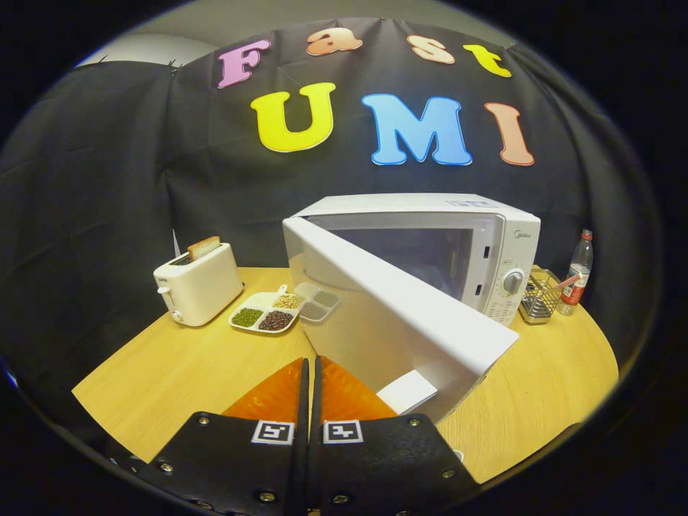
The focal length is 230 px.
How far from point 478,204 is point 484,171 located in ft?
1.50

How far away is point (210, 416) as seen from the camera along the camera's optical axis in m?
0.06

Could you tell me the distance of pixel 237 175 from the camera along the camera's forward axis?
0.74 m

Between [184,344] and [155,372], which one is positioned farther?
[184,344]

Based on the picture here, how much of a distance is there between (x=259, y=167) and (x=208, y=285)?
0.51 meters

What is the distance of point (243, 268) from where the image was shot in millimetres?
813

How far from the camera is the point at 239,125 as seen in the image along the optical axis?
0.68 metres

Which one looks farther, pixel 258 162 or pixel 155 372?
pixel 258 162

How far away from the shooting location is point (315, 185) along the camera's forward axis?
74.5cm

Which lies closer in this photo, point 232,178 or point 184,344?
point 184,344

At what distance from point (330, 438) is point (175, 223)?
1.04m

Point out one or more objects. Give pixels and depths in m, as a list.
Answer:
- boxy white microwave (483, 247): 0.315 m
- round wooden table (174, 373): 0.292 m
- cream toaster (201, 286): 0.446 m

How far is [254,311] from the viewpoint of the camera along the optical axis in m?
0.50

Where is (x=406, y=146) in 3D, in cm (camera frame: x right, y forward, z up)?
(20.9, 65.5, 40.6)

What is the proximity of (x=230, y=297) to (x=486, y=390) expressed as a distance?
60.5 cm

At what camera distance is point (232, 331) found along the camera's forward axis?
43.4cm

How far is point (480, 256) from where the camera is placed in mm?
323

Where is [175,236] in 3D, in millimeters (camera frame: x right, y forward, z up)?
(-714, 818, 114)
